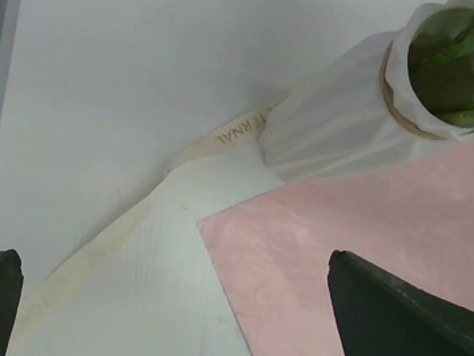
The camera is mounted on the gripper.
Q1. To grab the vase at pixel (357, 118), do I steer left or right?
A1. From what I can see, right.

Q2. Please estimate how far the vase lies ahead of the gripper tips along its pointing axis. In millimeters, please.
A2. About 138 mm.

